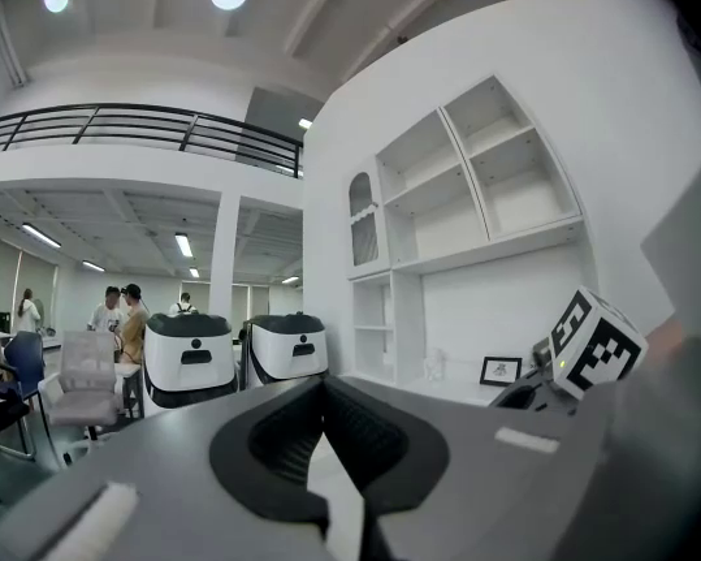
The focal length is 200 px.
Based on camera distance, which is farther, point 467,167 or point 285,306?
point 285,306

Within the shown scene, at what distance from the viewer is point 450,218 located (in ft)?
2.928

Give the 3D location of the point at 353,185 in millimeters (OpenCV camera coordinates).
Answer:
(24, -557, 1089)

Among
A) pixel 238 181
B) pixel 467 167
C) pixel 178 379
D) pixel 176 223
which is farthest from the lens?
pixel 176 223

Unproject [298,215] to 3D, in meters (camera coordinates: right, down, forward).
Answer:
(-0.662, -0.851, 2.409)

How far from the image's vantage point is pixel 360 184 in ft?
3.397

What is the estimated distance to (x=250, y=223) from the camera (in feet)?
8.527

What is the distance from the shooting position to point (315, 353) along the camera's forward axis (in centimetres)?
128.7

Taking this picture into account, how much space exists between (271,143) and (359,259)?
8.351 feet

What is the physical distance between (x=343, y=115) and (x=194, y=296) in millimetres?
5569

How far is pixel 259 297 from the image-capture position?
514.9 centimetres

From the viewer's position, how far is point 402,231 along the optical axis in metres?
0.962

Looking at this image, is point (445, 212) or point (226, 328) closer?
point (445, 212)

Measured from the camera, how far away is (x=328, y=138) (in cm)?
197.2

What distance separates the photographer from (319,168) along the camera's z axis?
2.078 metres

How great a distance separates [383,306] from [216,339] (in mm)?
988

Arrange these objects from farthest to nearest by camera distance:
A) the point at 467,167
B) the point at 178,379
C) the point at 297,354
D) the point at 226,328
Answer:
the point at 297,354 > the point at 226,328 > the point at 178,379 > the point at 467,167

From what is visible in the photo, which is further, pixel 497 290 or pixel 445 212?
pixel 445 212

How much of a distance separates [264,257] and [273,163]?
251.0cm

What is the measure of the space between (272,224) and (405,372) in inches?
114.66

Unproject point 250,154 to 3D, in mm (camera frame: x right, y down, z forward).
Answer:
(-1285, -1700, 2134)

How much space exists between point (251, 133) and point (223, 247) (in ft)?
6.364

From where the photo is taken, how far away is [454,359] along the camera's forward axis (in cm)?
82.6
